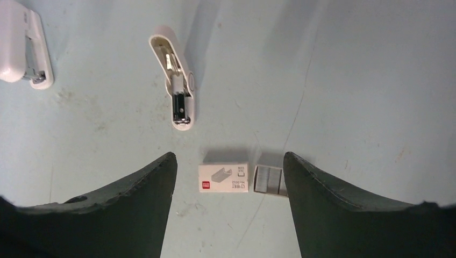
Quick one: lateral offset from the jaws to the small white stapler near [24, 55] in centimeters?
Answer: Left: 24.1 centimetres
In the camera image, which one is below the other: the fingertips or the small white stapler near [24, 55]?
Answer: The fingertips
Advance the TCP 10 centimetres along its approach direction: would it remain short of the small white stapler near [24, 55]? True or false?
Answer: True
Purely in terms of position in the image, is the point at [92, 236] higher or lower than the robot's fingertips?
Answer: Lower
